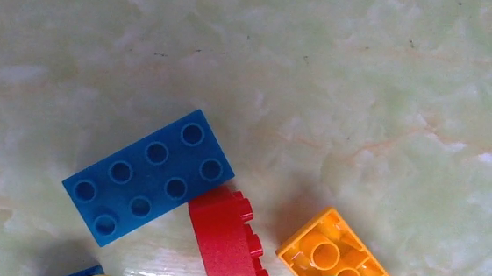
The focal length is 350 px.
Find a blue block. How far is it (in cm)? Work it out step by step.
Position in the image: (179, 162)
Endpoints: (80, 214), (218, 142)
Apparent span = √((218 − 80)² + (214 − 142)²) = 156 px
Actual span ≈ 6.3 cm
Distance = focal length × actual span ÷ apparent span = 350 × 6.3 ÷ 156 = 14.1 cm
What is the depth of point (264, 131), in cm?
16.3
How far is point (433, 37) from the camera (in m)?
0.165
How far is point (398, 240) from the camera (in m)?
0.174
